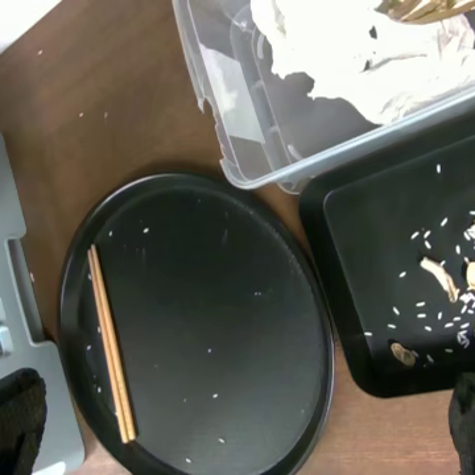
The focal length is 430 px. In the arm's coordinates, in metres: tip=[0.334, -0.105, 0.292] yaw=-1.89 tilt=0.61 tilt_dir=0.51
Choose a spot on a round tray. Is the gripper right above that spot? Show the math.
Round tray: at (213, 288)
Going straight down, the gripper lands at: (409, 268)
Error right in the picture ≈ -0.196 m
Error up in the picture ≈ -0.031 m
Picture right, in the arm's axes = (cos(yaw), sin(yaw)) = (cos(-1.89), sin(-1.89)) = (-0.314, -0.949)
Picture up, in the arm's axes = (-sin(yaw), cos(yaw)) = (0.949, -0.314)
Move = error right * picture right + error up * picture up = -0.196 * (-0.314, -0.949) + (-0.031) * (0.949, -0.314) = (0.032, 0.196) m
Target = tip + move = (0.334, -0.105) + (0.032, 0.196) = (0.366, 0.091) m
Length of the move = sqrt(0.032^2 + 0.196^2) = 0.199 m
Lined up (within 0.02 m)? 0.199 >= 0.02, so no
